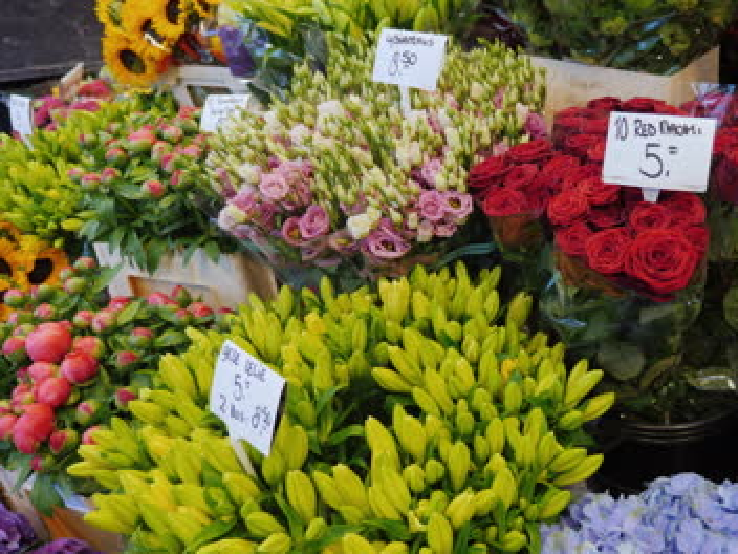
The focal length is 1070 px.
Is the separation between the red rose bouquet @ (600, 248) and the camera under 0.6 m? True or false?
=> False
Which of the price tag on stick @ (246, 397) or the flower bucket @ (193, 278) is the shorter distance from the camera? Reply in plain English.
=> It's the price tag on stick.
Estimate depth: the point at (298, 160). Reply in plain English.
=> Roughly 1.64 m from the viewpoint.
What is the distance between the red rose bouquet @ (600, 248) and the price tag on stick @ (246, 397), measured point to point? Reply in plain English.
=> Straight line: 0.48 m.
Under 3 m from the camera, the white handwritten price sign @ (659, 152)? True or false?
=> True
